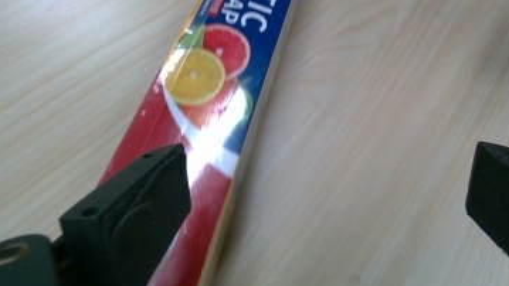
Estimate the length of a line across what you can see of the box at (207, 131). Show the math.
Physical size ≈ 5.1 cm
Edge pixels: (139, 110), (249, 144)
Size in the image = √((249 - 139)² + (144 - 110)²) = 115 px
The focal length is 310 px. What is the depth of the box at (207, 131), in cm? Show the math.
Distance = focal length × physical size / size in the image = 310 × 5.1 / 115 = 13.7 cm
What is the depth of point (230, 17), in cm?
16.1
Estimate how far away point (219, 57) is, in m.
0.15
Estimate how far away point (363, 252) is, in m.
0.17
